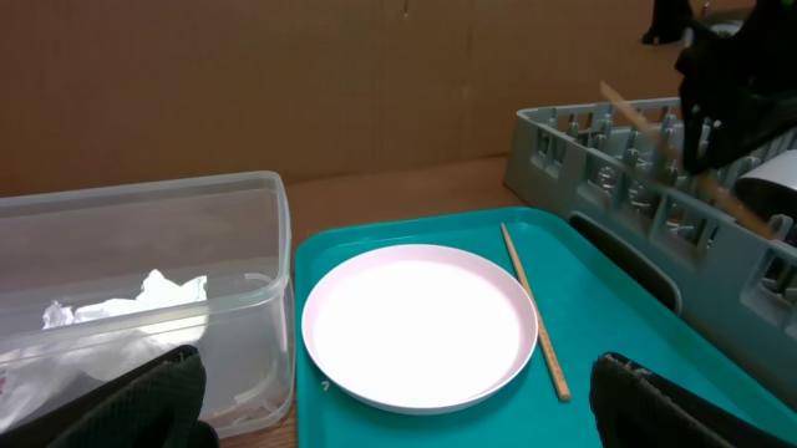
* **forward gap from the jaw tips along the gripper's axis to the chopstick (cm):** 18.0
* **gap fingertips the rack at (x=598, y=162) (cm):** 39.8
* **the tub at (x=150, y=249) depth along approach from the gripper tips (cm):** 24.8
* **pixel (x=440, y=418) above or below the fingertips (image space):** below
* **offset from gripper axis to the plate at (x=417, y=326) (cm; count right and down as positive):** [1.5, 15.0]
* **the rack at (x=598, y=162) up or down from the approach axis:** down
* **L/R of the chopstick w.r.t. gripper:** right
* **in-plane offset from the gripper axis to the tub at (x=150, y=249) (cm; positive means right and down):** [-22.7, 10.9]
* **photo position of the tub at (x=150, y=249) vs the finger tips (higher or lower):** higher
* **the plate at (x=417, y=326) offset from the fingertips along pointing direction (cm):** 19.2
